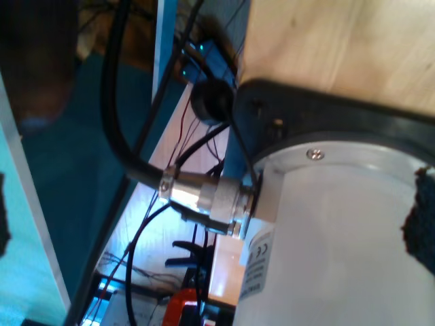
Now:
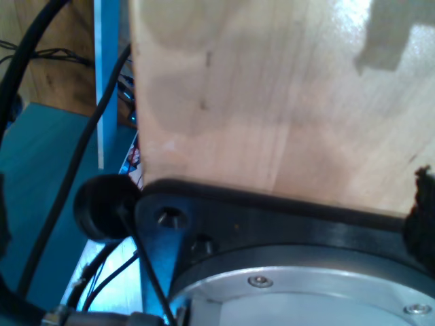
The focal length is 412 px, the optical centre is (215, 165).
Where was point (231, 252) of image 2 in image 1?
[295, 136]
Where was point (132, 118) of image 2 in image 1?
[183, 72]
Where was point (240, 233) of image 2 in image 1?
[304, 120]
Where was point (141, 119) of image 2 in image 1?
[249, 31]
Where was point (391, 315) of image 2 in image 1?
[405, 183]
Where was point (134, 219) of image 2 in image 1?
[231, 108]
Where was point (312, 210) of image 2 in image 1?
[357, 104]
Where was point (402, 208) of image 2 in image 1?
[420, 105]
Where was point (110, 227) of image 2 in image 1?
[214, 112]
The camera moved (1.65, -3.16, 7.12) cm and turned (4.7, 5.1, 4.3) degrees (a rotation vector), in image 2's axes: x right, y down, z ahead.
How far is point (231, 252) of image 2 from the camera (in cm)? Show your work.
In image 1: (295, 136)
Lens distortion: small
Corrected for the turn = (295, 136) rotated by (-4.7, -5.1, -4.3) degrees = (256, 166)
Shift in y = 166 - 252 = -86 px
Pixels from centre = 166 - 165 = 1 px
Depth = (focal length × move down - pixels from centre × move ahead) / shift = (412 × (-3.16) - 1 × 7.12) / (-86) = (-1301.92 - 7.12) / (-86) = -1309.04 / (-86) = 15.2 cm
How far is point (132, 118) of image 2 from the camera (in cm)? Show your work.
In image 1: (183, 72)
Lens distortion: small
Corrected for the turn = (183, 72) rotated by (-4.7, -5.1, -4.3) degrees = (141, 110)
Shift in x = 141 - 132 = 9 px, too small to triangulate
Depth by eye ≈ 121.6 cm
